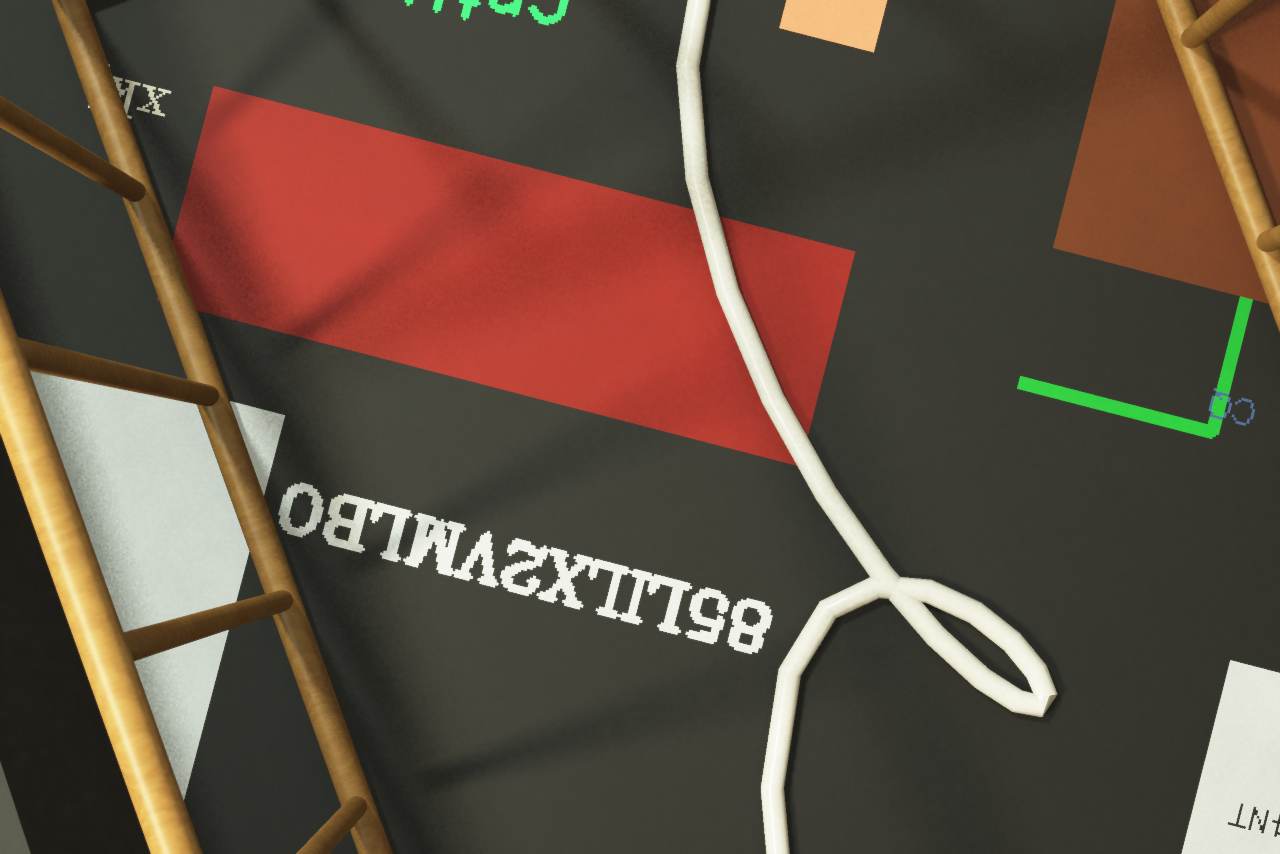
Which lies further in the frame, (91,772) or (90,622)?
(91,772)

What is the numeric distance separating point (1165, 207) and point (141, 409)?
0.239 m

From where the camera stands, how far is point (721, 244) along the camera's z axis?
563 millimetres

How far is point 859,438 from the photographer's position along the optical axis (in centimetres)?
56.7

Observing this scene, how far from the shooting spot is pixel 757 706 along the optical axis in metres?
0.565

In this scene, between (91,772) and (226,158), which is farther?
(226,158)

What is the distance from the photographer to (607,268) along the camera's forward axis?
0.568 m

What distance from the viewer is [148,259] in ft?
1.839

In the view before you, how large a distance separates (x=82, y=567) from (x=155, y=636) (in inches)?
1.31

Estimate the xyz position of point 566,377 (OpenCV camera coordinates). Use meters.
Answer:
(-0.017, -0.011, 0.567)

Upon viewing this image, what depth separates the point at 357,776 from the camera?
1.829 ft

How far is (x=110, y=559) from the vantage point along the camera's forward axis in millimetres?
566

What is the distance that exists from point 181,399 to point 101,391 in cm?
5.3

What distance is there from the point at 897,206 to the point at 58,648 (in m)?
0.211

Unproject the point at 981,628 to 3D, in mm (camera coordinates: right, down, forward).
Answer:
(77, 46, 561)

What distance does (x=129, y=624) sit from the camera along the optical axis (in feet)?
1.857

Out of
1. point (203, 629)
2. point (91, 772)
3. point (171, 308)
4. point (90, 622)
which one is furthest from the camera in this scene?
point (171, 308)

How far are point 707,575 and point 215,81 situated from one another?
0.160 metres

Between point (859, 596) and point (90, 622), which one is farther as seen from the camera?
point (859, 596)

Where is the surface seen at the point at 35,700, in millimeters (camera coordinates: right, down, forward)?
(-117, 53, 481)

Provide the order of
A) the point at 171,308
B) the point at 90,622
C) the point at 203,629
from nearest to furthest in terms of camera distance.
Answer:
1. the point at 90,622
2. the point at 203,629
3. the point at 171,308

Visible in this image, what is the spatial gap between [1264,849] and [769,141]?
197 mm

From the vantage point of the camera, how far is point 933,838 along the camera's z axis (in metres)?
0.565
